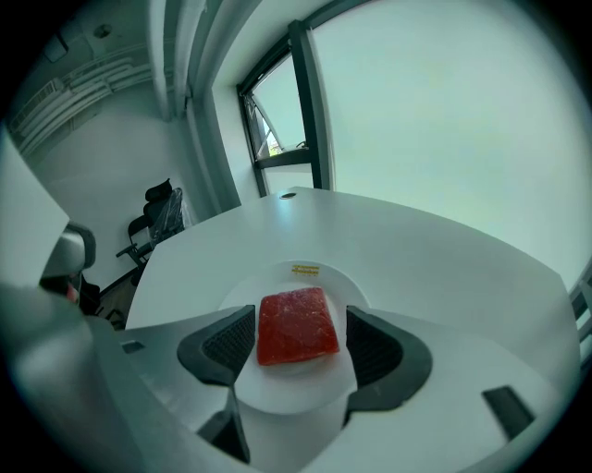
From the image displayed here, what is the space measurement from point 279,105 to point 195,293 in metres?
1.465

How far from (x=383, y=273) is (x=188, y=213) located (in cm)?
154.0

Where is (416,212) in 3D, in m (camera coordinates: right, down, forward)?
(0.274, -0.053, 0.255)

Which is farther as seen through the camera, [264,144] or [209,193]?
[209,193]

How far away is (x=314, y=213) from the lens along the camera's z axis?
1.063 feet

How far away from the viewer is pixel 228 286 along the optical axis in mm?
176

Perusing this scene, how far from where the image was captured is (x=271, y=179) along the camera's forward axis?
1.430 meters

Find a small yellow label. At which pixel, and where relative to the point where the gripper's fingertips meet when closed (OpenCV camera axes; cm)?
(304,270), offset (1.8, -1.0, 6.0)

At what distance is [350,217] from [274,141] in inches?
60.47

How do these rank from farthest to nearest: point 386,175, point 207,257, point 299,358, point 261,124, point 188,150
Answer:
point 188,150, point 261,124, point 386,175, point 207,257, point 299,358

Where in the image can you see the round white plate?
[277,395]

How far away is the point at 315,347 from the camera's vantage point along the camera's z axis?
85mm

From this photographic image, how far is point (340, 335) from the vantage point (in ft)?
0.337

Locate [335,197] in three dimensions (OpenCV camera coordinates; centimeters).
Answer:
(11.8, -11.3, 39.8)

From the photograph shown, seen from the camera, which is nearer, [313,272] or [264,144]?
[313,272]

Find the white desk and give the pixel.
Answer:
[435,250]

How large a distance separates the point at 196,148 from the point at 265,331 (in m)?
2.118

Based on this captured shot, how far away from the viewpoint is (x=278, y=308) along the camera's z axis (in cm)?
11.8

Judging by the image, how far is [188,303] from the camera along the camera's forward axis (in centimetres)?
15.6

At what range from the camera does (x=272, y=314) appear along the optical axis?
11.4 cm
